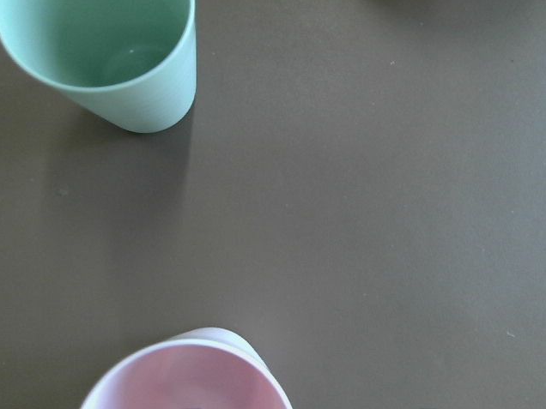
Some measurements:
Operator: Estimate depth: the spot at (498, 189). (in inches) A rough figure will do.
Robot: 9 in
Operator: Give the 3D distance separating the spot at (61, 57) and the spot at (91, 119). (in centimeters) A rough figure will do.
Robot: 4 cm
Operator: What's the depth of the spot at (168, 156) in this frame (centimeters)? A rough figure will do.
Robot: 23 cm
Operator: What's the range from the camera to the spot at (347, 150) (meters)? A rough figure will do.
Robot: 0.24 m
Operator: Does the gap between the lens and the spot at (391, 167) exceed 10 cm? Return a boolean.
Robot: true
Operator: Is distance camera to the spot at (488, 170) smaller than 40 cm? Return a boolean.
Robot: true
